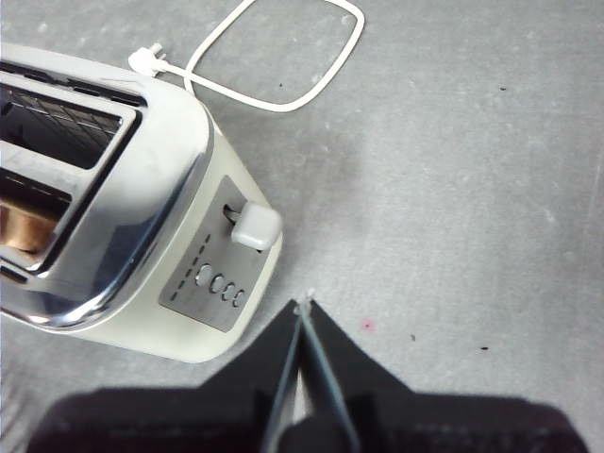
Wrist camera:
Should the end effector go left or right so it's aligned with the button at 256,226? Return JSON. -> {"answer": "left"}
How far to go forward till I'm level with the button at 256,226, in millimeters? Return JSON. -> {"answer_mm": 127}
